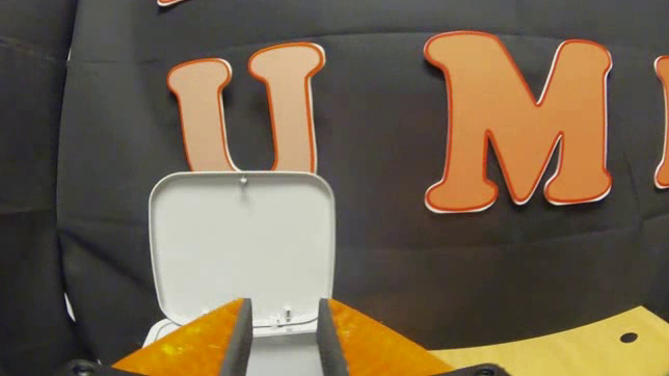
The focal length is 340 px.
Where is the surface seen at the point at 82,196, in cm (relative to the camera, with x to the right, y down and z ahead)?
(-58.2, 4.8, 61.7)

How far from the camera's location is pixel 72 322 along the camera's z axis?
60.3 cm

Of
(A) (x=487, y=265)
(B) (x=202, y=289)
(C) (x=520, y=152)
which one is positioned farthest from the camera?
(A) (x=487, y=265)

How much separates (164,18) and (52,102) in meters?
0.373

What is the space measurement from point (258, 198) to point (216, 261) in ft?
0.315

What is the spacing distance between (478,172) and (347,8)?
41.3 cm

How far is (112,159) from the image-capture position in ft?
2.065

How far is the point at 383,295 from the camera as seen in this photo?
2.051 ft

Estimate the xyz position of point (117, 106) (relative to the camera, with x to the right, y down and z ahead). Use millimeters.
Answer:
(-495, -200, 622)

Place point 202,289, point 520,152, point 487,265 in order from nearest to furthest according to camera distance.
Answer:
1. point 202,289
2. point 520,152
3. point 487,265

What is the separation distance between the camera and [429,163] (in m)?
0.558

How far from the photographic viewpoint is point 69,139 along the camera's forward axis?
0.599 metres

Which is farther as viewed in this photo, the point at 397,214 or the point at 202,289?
the point at 397,214

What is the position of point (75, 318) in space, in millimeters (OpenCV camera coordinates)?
(-656, 441, 626)

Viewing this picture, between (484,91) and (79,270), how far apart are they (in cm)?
98.6

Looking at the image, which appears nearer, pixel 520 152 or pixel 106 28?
pixel 520 152

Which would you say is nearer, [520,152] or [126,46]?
[520,152]

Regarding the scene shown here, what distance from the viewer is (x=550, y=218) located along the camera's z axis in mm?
541

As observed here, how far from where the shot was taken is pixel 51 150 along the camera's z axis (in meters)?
0.576

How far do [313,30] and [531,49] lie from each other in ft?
1.376

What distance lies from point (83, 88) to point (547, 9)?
3.467ft

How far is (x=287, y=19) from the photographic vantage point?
559 millimetres

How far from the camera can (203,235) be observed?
34.0cm
